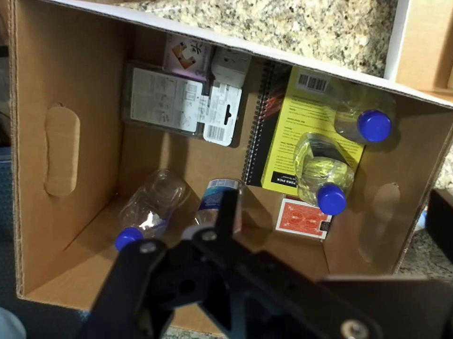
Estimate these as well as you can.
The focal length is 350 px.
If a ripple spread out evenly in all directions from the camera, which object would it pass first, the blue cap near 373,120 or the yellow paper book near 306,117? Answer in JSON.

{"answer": "the blue cap"}

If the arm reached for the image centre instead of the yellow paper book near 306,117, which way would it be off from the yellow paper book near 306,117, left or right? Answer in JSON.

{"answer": "left"}

